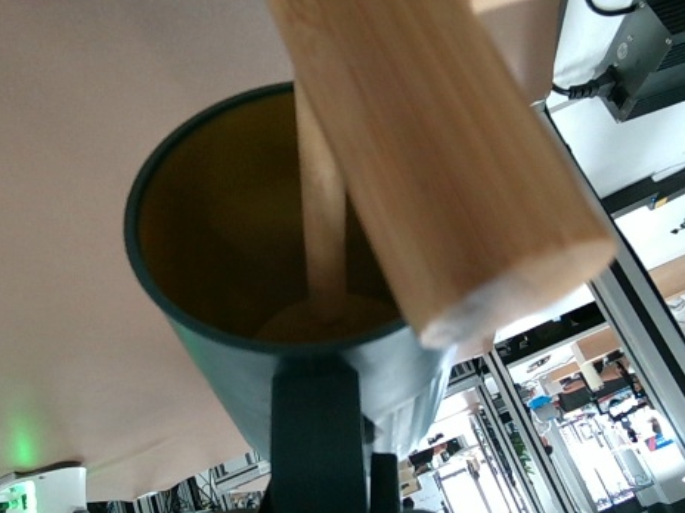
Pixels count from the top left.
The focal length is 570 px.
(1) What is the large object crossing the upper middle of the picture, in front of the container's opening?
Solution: It is a thick, round piece of light-colored wood.
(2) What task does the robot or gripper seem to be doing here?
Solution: Handling a wooden mallet-like object at a cup
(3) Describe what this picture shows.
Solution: A tilted close-up shows a grey-green cup with a dark rim and a wooden mallet-like object whose thin rod reaches into it, on a pale surface with a cluttered, bright room behind.
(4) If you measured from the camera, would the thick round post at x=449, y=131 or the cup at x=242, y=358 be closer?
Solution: The thick round post.
